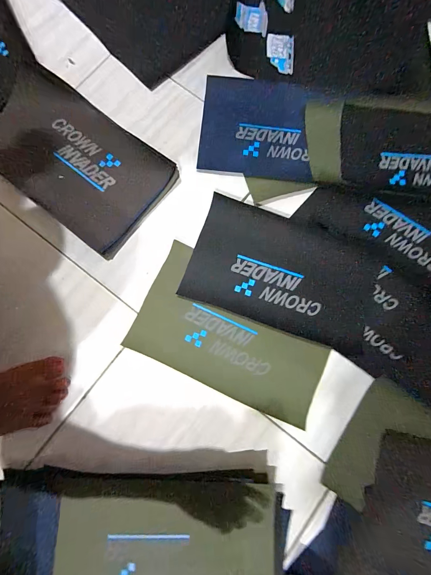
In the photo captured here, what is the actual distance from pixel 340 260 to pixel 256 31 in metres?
0.526

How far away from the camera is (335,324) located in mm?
468

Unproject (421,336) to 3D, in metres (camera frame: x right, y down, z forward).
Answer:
(0.352, 0.084, 0.467)

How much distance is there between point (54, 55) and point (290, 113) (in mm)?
501

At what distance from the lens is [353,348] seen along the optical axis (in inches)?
18.27

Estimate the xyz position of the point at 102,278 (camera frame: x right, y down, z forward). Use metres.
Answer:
(-0.200, -0.017, 0.482)

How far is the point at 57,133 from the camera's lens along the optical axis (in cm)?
51.9

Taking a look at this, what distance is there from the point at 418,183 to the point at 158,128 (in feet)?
1.703

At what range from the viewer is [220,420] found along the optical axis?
1.448 feet

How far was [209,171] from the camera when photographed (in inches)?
20.30

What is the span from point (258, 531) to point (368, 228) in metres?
0.541

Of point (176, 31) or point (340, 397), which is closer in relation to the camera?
point (340, 397)

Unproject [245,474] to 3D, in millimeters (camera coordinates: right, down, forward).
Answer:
(45, 285, 415)

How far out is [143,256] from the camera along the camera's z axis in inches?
19.38

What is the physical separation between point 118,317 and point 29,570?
1.200 feet

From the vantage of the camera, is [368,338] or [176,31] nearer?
[368,338]

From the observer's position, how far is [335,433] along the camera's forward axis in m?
0.451

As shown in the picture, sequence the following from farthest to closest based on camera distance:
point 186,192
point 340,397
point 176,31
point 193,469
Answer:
point 176,31
point 186,192
point 340,397
point 193,469

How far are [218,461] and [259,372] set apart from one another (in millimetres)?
149

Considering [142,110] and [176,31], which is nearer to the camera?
[142,110]

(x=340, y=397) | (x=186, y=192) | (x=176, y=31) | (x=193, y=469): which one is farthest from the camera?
(x=176, y=31)

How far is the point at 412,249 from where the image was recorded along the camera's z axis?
0.506 meters

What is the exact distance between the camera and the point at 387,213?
0.509 m
